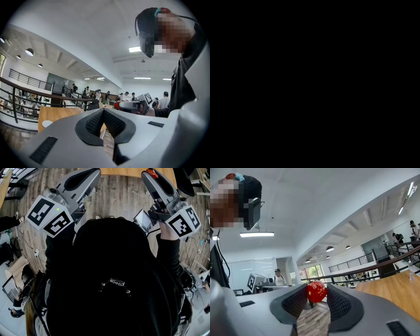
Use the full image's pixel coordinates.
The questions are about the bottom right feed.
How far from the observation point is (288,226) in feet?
7.461

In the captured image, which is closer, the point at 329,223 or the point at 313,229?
the point at 329,223

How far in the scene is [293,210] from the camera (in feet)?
5.669

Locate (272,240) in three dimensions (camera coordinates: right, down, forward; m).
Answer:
(-1.848, -0.544, 2.476)

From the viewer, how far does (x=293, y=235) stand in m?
2.781

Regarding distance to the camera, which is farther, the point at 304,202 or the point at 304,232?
the point at 304,232

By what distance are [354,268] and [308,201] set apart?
5447 mm

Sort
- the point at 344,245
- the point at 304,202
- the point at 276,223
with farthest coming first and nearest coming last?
the point at 344,245 → the point at 276,223 → the point at 304,202

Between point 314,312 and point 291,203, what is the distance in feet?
10.265

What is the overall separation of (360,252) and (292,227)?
4.964 m

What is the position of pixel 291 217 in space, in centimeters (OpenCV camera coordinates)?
(-79.0, -115.4, 192.2)

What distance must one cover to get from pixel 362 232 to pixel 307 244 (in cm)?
413.7

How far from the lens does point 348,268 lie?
5.048 meters

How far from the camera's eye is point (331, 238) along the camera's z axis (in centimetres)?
394.6

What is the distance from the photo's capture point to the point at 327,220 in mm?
1268

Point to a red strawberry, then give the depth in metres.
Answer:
[316,291], 0.093 metres

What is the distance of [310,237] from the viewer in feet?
5.796

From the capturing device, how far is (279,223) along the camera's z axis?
2016 mm
